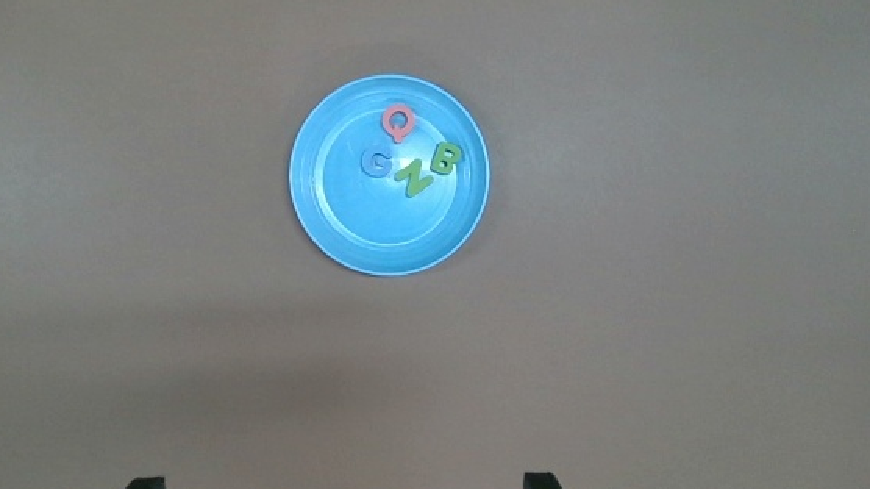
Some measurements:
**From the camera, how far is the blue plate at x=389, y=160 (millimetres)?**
The camera is 614 mm from the blue plate at x=389, y=160.

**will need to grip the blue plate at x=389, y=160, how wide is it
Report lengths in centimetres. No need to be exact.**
About 20 cm across.

